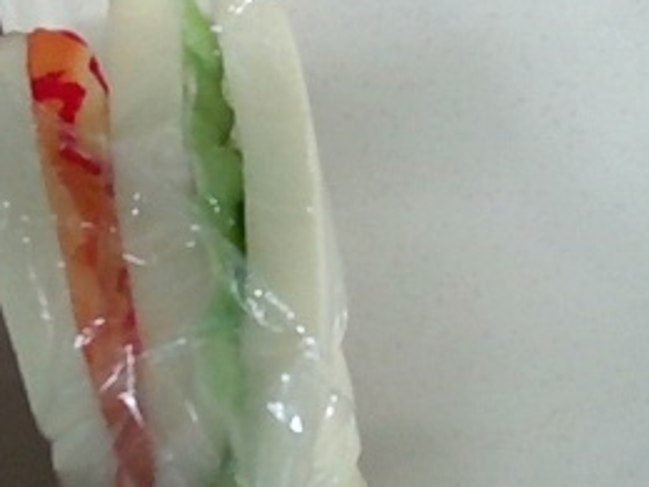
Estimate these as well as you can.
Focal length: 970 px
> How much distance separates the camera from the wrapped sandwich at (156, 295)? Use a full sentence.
The wrapped sandwich at (156, 295) lies at roughly 0.127 meters from the camera.
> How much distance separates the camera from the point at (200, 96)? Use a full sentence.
The point at (200, 96) lies at roughly 0.135 meters from the camera.
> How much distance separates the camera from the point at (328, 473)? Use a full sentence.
The point at (328, 473) lies at roughly 0.132 meters from the camera.
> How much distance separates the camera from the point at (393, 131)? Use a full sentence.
The point at (393, 131) lies at roughly 0.206 meters from the camera.
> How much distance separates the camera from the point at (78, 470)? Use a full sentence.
The point at (78, 470) lies at roughly 0.123 meters from the camera.
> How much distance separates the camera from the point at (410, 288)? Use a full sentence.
The point at (410, 288) lies at roughly 0.216 meters from the camera.
